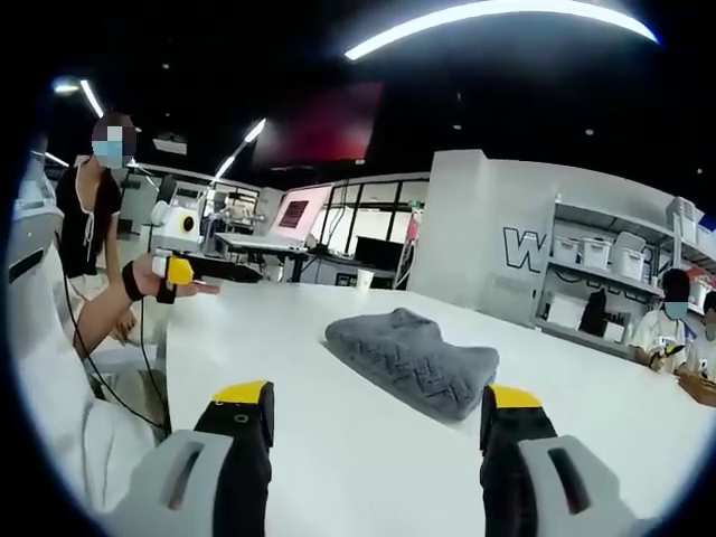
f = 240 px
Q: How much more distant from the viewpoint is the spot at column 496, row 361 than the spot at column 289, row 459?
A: Approximately 16.5cm.
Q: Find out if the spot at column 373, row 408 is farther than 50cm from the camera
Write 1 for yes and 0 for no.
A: 0
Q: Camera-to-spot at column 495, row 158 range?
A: Approximately 251.2cm.
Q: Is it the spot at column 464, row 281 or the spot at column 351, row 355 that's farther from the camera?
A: The spot at column 464, row 281.
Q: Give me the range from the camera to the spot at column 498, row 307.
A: Approximately 235.6cm.
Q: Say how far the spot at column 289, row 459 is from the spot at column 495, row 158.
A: Approximately 340.0cm.
